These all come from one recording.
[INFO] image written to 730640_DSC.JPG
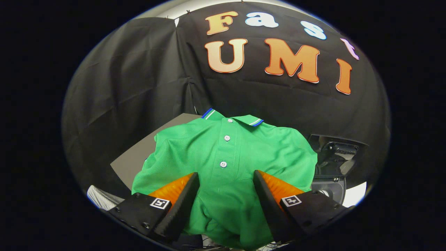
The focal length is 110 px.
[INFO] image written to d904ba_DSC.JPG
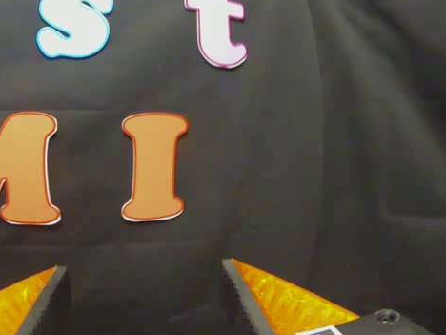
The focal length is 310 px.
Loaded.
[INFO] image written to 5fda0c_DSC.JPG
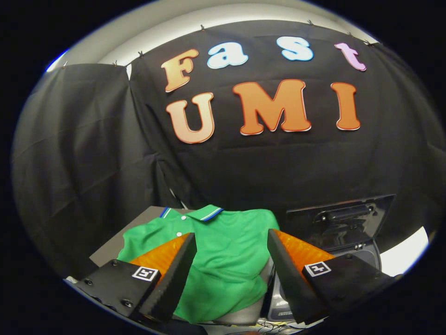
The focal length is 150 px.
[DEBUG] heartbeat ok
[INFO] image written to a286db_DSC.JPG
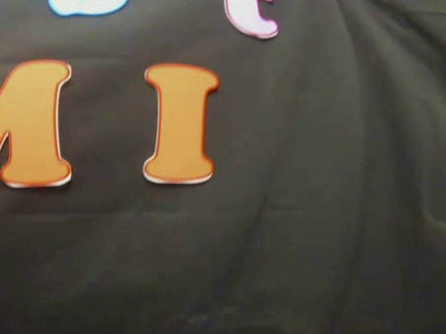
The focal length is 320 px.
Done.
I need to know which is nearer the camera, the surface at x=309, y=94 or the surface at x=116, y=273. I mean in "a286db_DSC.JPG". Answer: The surface at x=116, y=273.
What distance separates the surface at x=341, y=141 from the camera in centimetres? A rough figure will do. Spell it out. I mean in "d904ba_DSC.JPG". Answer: Ninety-eight centimetres.
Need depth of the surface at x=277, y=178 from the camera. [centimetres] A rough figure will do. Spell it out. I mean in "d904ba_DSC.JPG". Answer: Ninety-five centimetres.
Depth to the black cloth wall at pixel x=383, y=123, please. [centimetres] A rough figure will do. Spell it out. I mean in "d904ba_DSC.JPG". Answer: Eighty-seven centimetres.
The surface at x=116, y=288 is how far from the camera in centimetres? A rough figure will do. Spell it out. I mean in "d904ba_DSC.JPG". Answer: Seventy-seven centimetres.
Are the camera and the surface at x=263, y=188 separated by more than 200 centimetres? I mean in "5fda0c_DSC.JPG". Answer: No.
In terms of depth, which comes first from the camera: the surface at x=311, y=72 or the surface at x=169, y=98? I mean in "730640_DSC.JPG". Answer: The surface at x=311, y=72.
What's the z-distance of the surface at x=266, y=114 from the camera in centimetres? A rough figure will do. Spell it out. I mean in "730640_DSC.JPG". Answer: Seventy-eight centimetres.
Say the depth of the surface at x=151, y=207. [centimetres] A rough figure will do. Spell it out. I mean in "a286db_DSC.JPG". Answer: Seventy-two centimetres.
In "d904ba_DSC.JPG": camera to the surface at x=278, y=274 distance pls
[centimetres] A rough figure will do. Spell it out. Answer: Ninety-nine centimetres.
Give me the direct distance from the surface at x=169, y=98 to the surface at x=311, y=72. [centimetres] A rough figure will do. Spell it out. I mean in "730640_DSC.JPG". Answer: One hundred two centimetres.
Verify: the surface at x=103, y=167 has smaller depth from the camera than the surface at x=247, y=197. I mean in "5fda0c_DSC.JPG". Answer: Yes.
